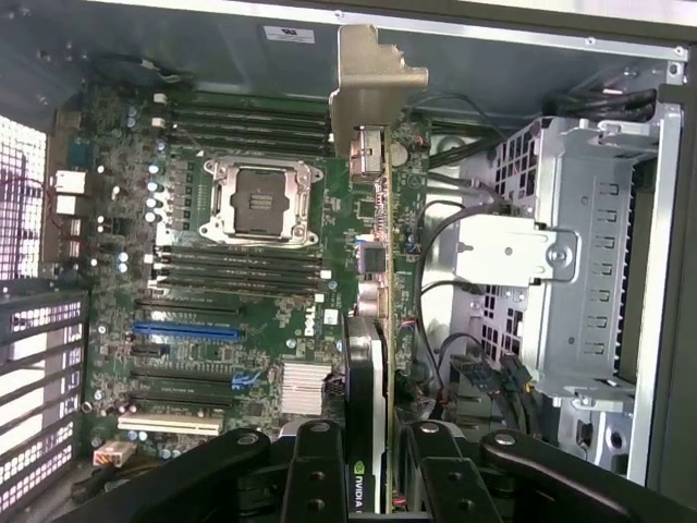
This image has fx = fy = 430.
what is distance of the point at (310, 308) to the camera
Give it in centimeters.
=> 37.6 cm.
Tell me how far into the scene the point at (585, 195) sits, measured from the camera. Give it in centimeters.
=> 30.0 cm.
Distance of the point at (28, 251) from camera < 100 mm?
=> No.
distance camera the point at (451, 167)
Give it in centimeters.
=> 39.6 cm.
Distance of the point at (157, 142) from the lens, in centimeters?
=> 36.8 cm.
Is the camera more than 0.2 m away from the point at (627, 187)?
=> Yes.
